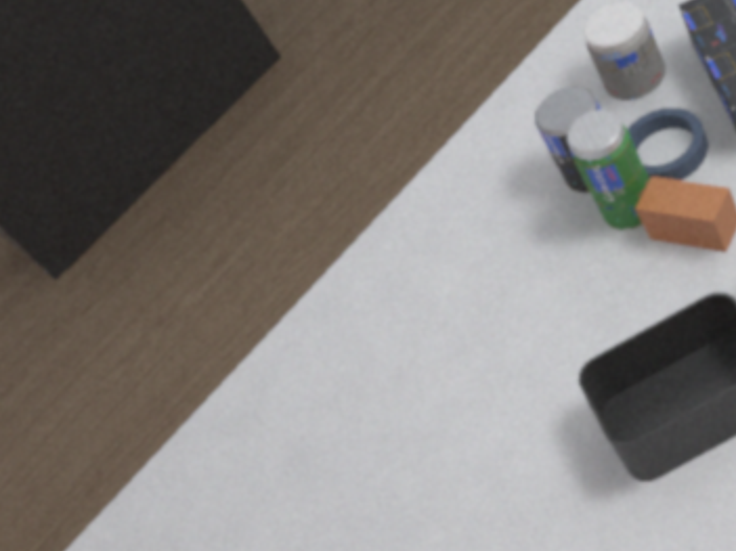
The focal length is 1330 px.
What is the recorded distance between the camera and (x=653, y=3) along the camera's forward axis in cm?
167.9

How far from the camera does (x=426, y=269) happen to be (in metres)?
1.57

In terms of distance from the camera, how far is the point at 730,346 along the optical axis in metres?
1.32

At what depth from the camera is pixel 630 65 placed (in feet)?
5.06

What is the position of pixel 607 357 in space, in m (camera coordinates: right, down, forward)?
(0.235, 0.081, 1.301)

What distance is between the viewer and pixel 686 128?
151.8cm

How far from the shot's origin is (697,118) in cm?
149.3

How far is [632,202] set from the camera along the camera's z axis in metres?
1.43

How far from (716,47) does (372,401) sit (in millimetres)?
556

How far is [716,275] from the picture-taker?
138.1 cm

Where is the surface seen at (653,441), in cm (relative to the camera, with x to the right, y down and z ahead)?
(26.5, 15.5, 122.6)

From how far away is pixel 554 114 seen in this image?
4.837ft

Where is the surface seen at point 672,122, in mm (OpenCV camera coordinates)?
(353, -178, 1525)
